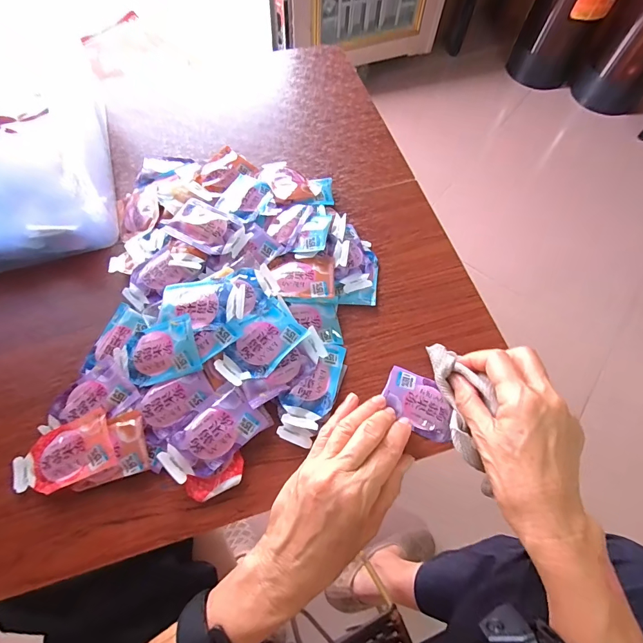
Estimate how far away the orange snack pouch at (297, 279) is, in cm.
34.5
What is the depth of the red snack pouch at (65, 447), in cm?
28.9
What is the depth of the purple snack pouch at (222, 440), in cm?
29.1
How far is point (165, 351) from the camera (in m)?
0.306
